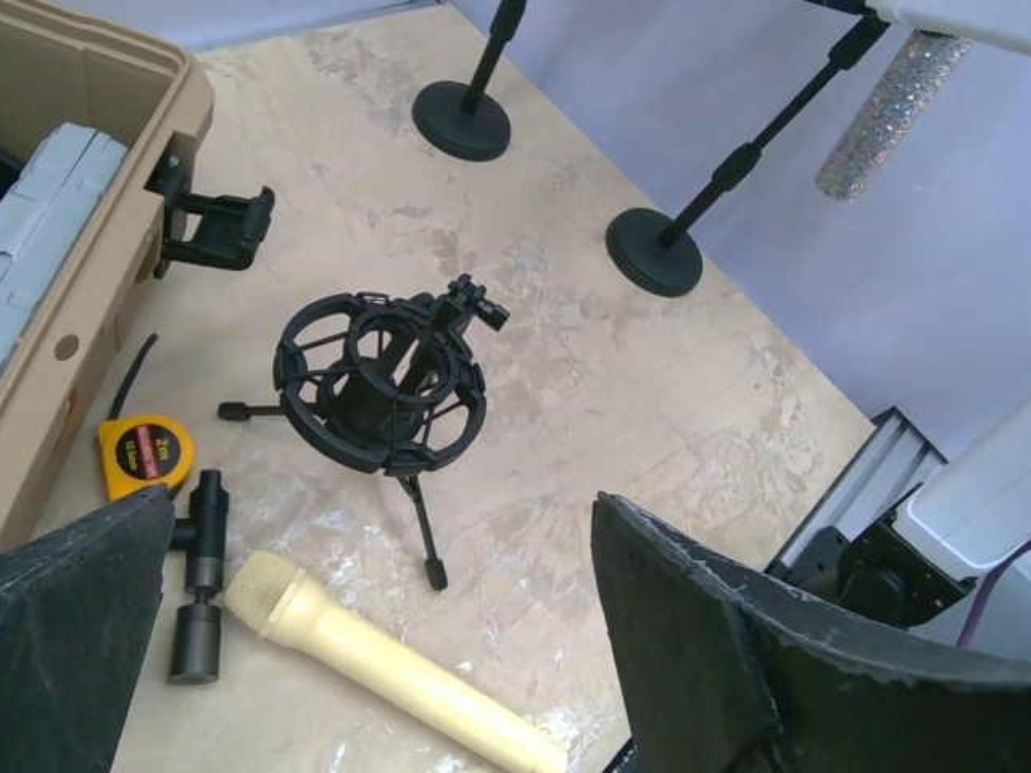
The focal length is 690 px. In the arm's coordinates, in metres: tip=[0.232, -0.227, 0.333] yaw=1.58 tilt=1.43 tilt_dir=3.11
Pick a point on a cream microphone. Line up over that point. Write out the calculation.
Cream microphone: at (279, 599)
Going straight down, the gripper lands at: (250, 724)
Offset right in the image ≈ 0.006 m
Offset up in the image ≈ 0.060 m
Image right, in the arm's axes = (cos(yaw), sin(yaw)) = (cos(1.58), sin(1.58)) = (-0.009, 1.000)
Image up, in the arm's axes = (-sin(yaw), cos(yaw)) = (-1.000, -0.009)
Move = offset right · image right + offset up · image up = 0.006 · (-0.009, 1.000) + 0.060 · (-1.000, -0.009) = (-0.060, 0.005) m
Goal = tip + move = (0.232, -0.227) + (-0.060, 0.005) = (0.172, -0.222) m
Length of the move = √((-0.060)² + 0.005²) = 0.060 m
Lined up already (within 0.02 m)? 0.060 ≥ 0.02, so no
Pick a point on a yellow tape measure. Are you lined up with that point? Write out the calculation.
Yellow tape measure: at (145, 442)
Going straight down, the gripper lands at: (250, 724)
Offset right in the image ≈ -0.090 m
Offset up in the image ≈ 0.160 m
Image right, in the arm's axes = (cos(yaw), sin(yaw)) = (cos(1.58), sin(1.58)) = (-0.009, 1.000)
Image up, in the arm's axes = (-sin(yaw), cos(yaw)) = (-1.000, -0.009)
Move = offset right · image right + offset up · image up = -0.090 · (-0.009, 1.000) + 0.160 · (-1.000, -0.009) = (-0.159, -0.091) m
Goal = tip + move = (0.232, -0.227) + (-0.159, -0.091) = (0.073, -0.318) m
Length of the move = √((-0.159)² + (-0.091)²) = 0.183 m
Lined up (within 0.02 m)? 0.183 ≥ 0.02, so no
